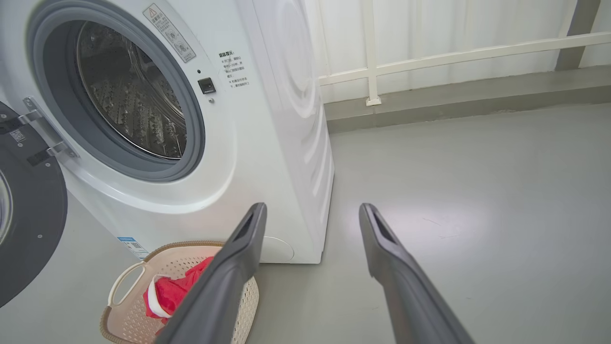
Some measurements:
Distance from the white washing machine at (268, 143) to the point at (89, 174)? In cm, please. 48
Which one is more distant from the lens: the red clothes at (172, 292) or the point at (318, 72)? point at (318, 72)
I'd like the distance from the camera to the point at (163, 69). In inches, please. 14
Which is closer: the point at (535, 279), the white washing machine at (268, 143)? white washing machine at (268, 143)
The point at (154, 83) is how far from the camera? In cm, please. 70
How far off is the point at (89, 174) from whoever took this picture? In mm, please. 554
